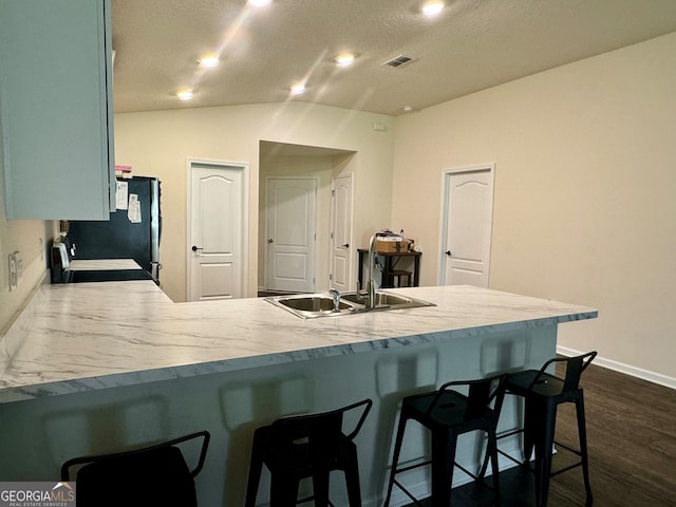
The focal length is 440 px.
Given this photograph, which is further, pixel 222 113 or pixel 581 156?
pixel 222 113

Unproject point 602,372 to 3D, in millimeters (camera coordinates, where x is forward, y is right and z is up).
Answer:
(3863, 2332, -1047)

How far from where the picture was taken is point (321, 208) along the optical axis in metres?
7.36

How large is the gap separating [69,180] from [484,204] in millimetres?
4534

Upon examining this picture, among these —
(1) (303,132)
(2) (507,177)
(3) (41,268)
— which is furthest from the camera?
(1) (303,132)

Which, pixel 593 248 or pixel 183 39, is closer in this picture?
pixel 183 39

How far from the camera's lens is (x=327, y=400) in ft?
5.89

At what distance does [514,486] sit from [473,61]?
11.6ft

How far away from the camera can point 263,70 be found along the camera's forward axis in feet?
13.4

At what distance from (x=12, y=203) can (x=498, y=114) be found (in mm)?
4715

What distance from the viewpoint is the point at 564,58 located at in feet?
13.3

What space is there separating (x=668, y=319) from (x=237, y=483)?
360 cm

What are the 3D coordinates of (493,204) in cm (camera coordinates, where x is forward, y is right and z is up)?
(502, 178, 56)

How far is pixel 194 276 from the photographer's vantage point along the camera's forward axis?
5586mm

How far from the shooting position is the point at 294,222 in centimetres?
755

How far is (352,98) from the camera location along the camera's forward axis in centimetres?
558

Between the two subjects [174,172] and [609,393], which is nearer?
[609,393]

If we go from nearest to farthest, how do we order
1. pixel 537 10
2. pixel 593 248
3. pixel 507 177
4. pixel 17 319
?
pixel 17 319 < pixel 537 10 < pixel 593 248 < pixel 507 177

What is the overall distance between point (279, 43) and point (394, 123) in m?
3.43

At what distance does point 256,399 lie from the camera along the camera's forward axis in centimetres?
166

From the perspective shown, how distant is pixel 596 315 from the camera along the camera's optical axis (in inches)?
83.6

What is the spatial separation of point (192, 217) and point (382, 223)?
9.08 ft

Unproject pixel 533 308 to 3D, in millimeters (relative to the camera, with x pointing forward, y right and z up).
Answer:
(2188, 978, -277)
